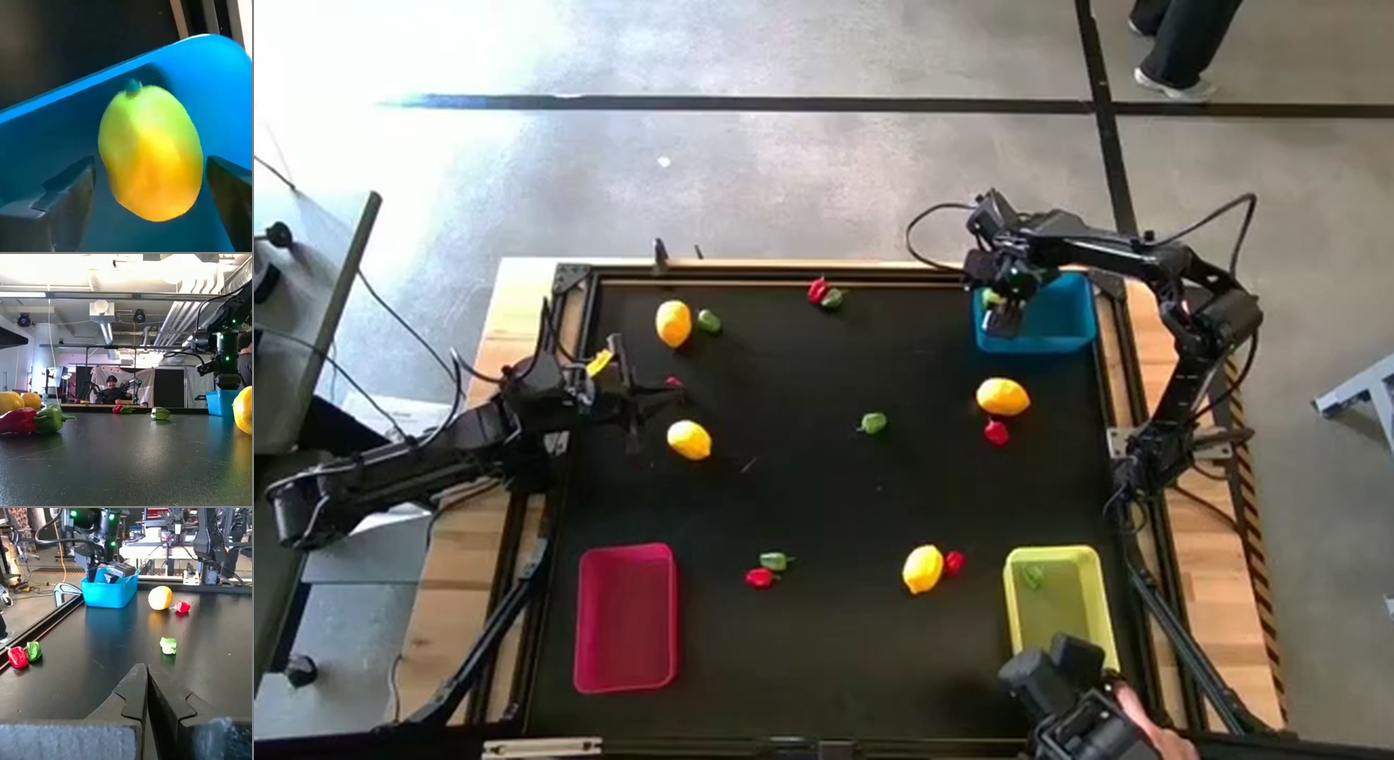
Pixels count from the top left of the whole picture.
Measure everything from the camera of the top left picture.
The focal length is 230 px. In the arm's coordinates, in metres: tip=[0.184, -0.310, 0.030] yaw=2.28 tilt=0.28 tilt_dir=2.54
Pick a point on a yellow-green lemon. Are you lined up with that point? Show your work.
Yellow-green lemon: at (150, 151)
Where the gripper would land: (155, 165)
Error right in the picture ≈ -0.007 m
Error up in the picture ≈ 0.013 m
Picture right, in the arm's axes = (cos(yaw), sin(yaw)) = (cos(2.28), sin(2.28)) = (-0.651, 0.759)
Picture up, in the arm's axes = (-sin(yaw), cos(yaw)) = (-0.759, -0.651)
Move = error right × picture right + error up × picture up = -0.007 × (-0.651, 0.759) + 0.013 × (-0.759, -0.651) = (-0.005, -0.014) m
Target = tip + move = (0.184, -0.310) + (-0.005, -0.014) = (0.179, -0.324) m
Distance to move = √((-0.005)² + (-0.014)²) = 0.015 m
Lined up (within 0.02 m)? 0.015 < 0.02, so yes
